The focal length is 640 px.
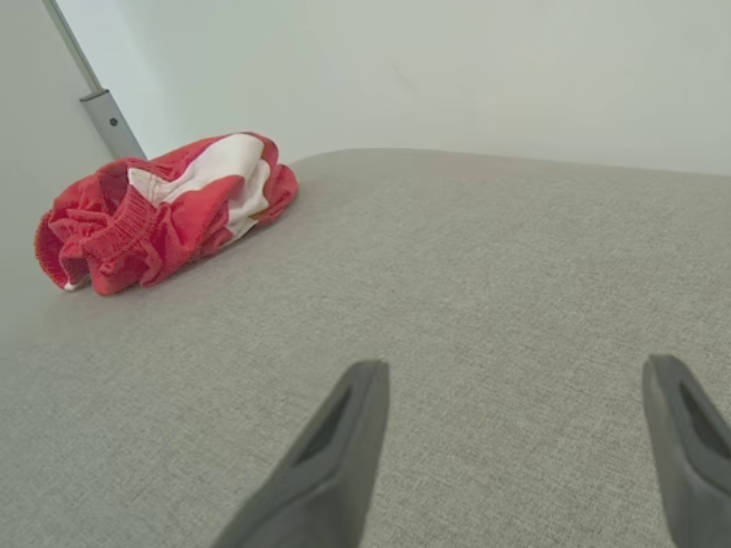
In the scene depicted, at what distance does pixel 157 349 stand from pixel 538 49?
43.3cm

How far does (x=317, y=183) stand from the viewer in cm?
55.5

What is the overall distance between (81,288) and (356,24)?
42.6 centimetres

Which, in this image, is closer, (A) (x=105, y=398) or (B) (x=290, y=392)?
(B) (x=290, y=392)

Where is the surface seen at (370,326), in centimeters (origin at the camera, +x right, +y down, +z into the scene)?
(0.3, 2.5, 32.1)

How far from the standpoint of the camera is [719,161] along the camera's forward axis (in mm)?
518

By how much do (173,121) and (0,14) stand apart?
0.244 metres

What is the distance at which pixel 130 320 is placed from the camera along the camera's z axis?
0.436 meters

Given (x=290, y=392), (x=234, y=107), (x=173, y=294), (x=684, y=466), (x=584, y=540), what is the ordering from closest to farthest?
(x=684, y=466)
(x=584, y=540)
(x=290, y=392)
(x=173, y=294)
(x=234, y=107)

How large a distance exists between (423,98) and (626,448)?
1.967 ft

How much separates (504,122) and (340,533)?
2.103 feet

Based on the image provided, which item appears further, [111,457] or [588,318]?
[111,457]

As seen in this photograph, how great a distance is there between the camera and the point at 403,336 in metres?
0.302

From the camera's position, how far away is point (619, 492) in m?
0.185

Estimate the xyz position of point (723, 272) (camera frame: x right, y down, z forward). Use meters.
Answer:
(0.159, -0.004, 0.262)

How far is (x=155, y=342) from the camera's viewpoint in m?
0.395

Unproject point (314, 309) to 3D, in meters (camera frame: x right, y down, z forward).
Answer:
(-0.026, 0.019, 0.356)

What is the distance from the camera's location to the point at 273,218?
0.503 meters

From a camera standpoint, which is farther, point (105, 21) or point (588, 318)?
point (105, 21)

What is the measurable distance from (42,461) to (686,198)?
0.359 meters

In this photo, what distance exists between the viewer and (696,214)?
31.7 centimetres

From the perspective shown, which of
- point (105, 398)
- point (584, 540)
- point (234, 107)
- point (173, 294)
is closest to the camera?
point (584, 540)

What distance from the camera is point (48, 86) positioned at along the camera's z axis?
43.93 inches
